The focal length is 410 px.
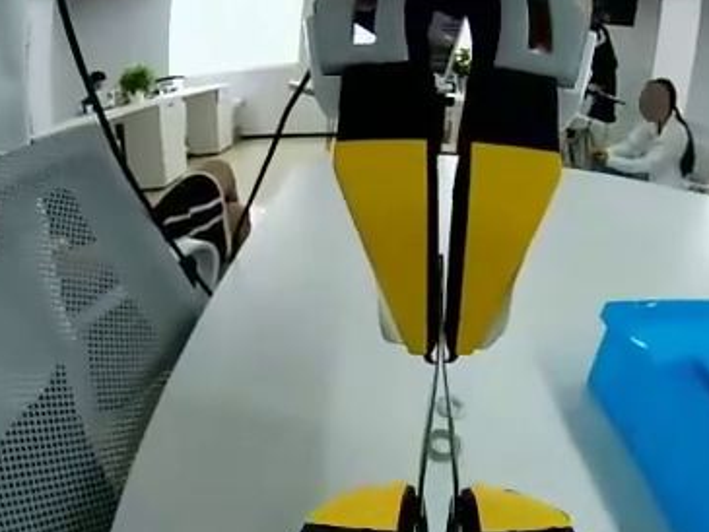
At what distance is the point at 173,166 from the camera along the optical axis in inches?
129.13

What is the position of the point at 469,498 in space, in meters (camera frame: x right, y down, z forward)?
(0.027, 0.060, 0.091)

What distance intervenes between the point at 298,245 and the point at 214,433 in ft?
0.716

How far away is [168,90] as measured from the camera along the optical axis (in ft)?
12.465

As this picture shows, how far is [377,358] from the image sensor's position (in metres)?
0.242

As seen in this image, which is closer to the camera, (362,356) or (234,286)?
(362,356)

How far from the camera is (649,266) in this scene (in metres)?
0.349

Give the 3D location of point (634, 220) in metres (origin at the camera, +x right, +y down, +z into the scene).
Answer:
(0.381, -0.073, 0.472)

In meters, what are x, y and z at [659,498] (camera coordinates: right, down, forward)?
(0.139, 0.110, 0.131)

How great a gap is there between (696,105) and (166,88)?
5426 millimetres

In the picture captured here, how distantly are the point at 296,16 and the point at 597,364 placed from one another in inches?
185.42

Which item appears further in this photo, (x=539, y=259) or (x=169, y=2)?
(x=169, y=2)

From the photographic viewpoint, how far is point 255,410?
0.206 metres

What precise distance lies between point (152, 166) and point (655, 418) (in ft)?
11.954

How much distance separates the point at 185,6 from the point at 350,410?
5282 mm

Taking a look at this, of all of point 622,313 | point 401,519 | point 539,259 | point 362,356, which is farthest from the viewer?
point 539,259

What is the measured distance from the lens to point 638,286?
315 mm

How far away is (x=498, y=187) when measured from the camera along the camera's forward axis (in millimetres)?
82

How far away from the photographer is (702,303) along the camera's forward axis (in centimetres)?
19.5

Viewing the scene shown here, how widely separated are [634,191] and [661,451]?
2.138ft

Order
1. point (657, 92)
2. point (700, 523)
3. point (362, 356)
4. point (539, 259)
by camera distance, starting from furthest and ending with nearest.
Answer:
point (657, 92) → point (539, 259) → point (362, 356) → point (700, 523)

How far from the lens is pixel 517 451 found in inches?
6.86
